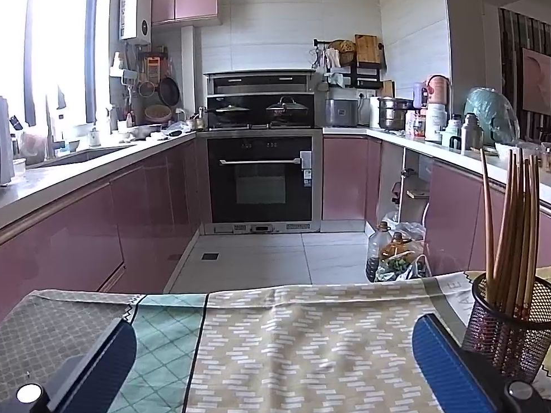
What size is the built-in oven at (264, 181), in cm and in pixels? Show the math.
True size: about 81.9 cm
Edge pixels: (208, 182), (320, 181)
Size in pixels = sqrt((320 - 208)^2 + (182 - 181)^2) = 112 px
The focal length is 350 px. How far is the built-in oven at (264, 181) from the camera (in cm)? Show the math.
Depth = focal length * true size / size in pixels = 350 * 81.9 / 112 = 255.9 cm
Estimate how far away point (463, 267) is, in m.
1.134
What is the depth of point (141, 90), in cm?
252.2
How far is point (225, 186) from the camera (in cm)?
251.1
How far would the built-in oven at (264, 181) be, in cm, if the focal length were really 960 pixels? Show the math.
Depth = focal length * true size / size in pixels = 960 * 81.9 / 112 = 702.0 cm
